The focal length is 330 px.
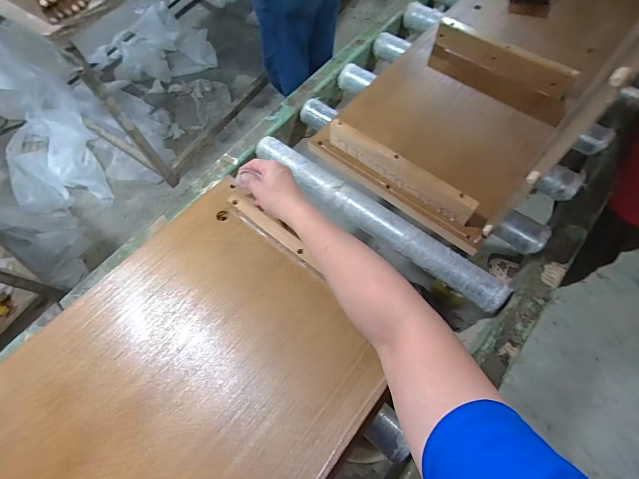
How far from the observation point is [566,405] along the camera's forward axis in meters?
1.154

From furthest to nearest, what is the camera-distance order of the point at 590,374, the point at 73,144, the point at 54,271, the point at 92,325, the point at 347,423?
the point at 73,144, the point at 54,271, the point at 590,374, the point at 92,325, the point at 347,423

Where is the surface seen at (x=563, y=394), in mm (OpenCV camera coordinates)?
(858, 546, 1165)

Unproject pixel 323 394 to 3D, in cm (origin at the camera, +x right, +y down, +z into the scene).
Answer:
(0.5, 19.2, 40.6)

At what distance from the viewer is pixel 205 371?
16.47 inches

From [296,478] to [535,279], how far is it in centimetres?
50.9

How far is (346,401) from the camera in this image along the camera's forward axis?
15.86 inches

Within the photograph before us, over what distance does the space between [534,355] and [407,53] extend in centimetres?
111.8

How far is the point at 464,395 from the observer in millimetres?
233

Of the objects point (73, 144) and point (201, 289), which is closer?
point (201, 289)

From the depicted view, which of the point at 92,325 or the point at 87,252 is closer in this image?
the point at 92,325

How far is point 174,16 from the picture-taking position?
206.9 cm

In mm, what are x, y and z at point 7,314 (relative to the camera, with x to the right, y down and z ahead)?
(-1147, 278, 1200)

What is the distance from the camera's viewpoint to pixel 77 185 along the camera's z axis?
159.6 cm

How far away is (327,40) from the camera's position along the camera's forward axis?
1.273m

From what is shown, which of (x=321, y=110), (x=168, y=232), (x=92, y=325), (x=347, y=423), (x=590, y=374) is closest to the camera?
(x=347, y=423)

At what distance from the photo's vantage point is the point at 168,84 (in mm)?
1891

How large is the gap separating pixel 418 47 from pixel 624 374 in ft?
4.286

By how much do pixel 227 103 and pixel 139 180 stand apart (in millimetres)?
611

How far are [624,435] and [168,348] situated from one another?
149.2 centimetres

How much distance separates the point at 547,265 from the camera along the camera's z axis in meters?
0.602

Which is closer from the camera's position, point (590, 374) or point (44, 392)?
point (44, 392)

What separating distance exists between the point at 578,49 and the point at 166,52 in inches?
80.43
